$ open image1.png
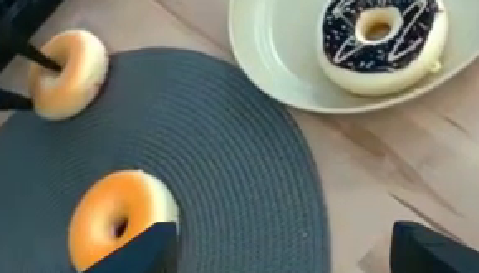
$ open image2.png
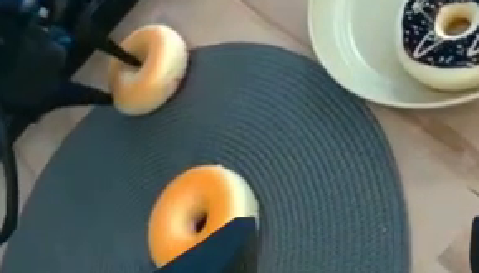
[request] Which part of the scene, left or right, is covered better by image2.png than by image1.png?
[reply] left
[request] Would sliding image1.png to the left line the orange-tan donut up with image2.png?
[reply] no
